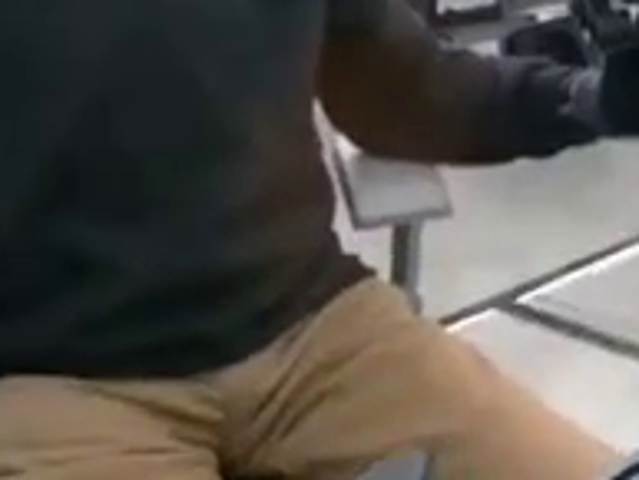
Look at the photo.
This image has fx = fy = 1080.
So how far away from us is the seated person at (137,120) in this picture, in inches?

Approximately 34.0 inches.

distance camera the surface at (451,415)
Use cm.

Roughly 91.2 centimetres.

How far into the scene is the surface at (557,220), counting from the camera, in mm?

3312 millimetres, roughly.

